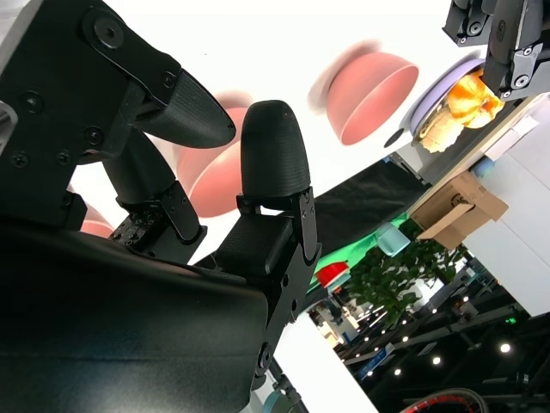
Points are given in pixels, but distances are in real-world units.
range point <505, 355> to point <414, 391> - 129.9cm
range point <324, 172> to point <355, 37> - 30.9cm
range point <517, 203> to point <363, 110> - 224.5cm
point <324, 172> depth from viewpoint - 64.0cm
point <387, 102> depth from viewpoint - 41.4cm
camera-to-point <505, 355> distance - 415.8cm
